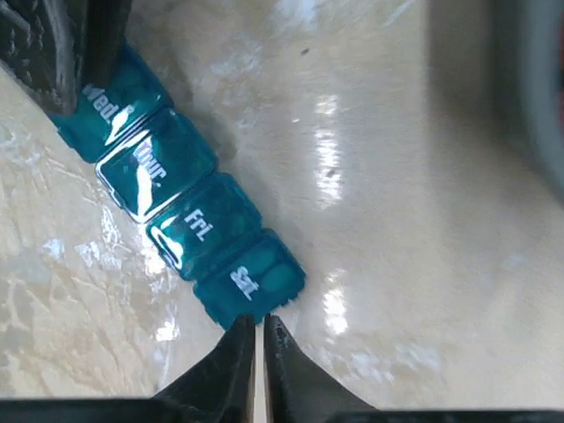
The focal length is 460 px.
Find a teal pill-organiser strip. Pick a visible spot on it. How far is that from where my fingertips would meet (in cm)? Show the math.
Where the fingertips would meet: at (258, 324), depth: about 14.9 cm
Teal pill-organiser strip: at (156, 166), depth: about 16.7 cm
Ahead = object depth - fingertip depth = 16.7 - 14.9 = 1.8 cm
Right of the fingertips: about -3.7 cm
Down from the fingertips: about -5.6 cm
Straight-line distance = sqrt(ahead^2 + right^2 + down^2) = sqrt(1.8^2 + (-3.7)^2 + (-5.6)^2) = 6.9 cm
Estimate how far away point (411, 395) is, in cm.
21.6
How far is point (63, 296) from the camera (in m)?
0.207
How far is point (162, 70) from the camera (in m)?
0.180
